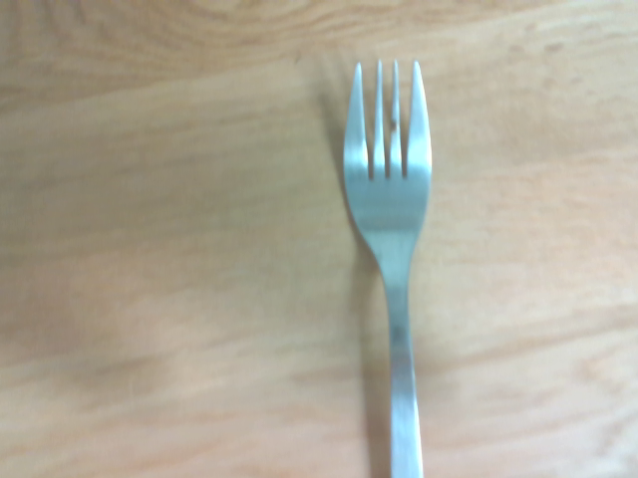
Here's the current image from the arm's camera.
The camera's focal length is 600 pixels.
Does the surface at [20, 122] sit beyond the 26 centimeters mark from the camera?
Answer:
nope
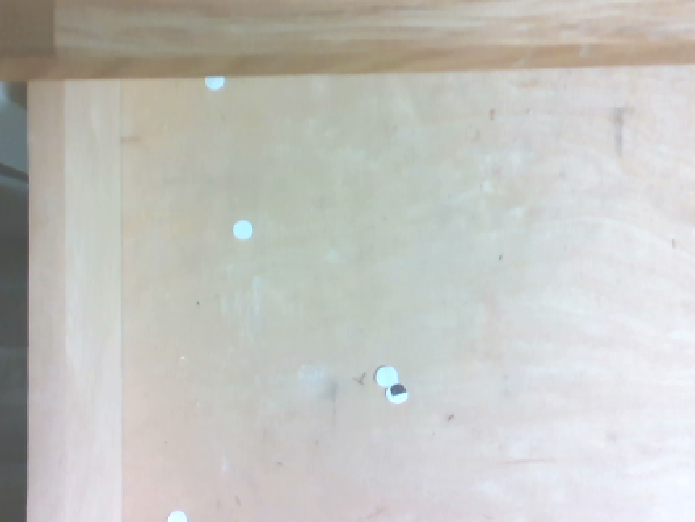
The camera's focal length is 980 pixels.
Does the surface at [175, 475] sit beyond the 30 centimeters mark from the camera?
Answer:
yep
